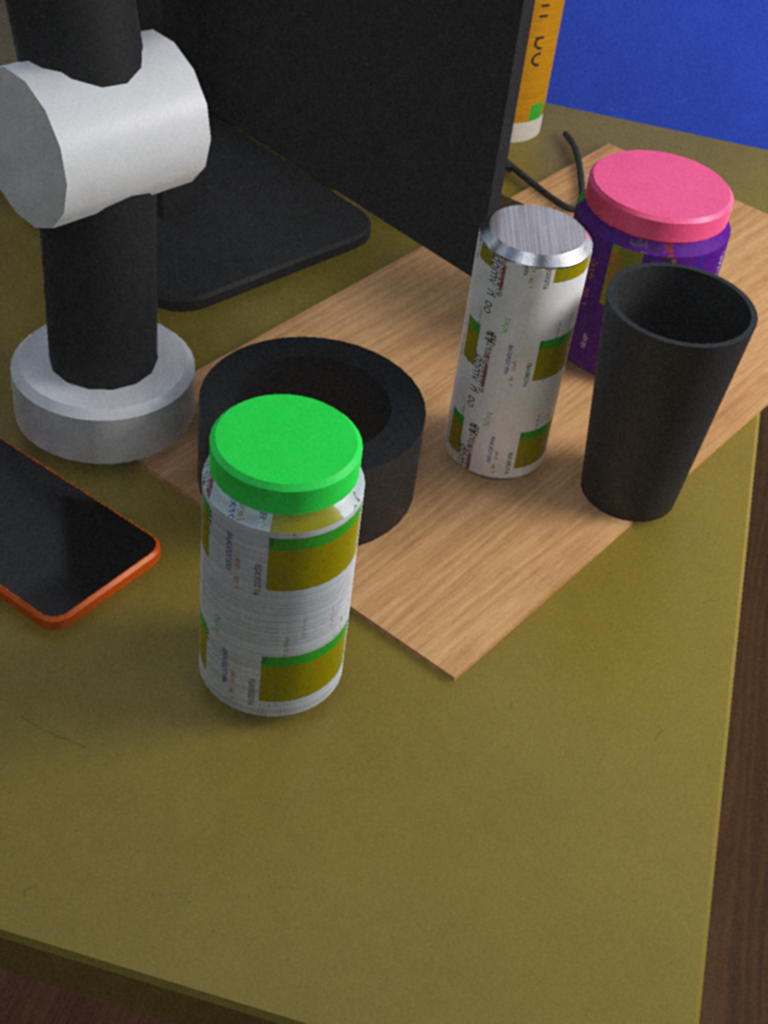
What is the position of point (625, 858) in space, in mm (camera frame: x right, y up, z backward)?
(96, -138, -549)

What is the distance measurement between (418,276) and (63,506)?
0.297m

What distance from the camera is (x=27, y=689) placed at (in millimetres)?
581

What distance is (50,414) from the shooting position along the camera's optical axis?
0.668m

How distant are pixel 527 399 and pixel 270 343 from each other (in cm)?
13.3

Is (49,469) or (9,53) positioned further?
(9,53)

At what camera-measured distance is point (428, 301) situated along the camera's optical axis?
2.723 ft

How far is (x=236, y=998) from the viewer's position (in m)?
0.488

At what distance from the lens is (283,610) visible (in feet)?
1.753

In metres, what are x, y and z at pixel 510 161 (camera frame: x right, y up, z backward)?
(0.089, 0.245, -0.966)

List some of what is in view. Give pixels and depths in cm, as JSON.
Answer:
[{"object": "cup", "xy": [659, 383], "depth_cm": 63.2}, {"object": "can", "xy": [515, 339], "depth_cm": 64.9}]

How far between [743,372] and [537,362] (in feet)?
0.666

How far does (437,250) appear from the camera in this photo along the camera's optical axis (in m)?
0.720

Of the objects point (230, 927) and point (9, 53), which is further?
point (9, 53)

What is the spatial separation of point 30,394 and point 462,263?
22.7 centimetres

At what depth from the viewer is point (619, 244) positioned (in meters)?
0.729

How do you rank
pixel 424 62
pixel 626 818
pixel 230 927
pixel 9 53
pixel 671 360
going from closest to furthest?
1. pixel 230 927
2. pixel 626 818
3. pixel 671 360
4. pixel 424 62
5. pixel 9 53

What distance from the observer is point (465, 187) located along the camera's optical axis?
2.252ft
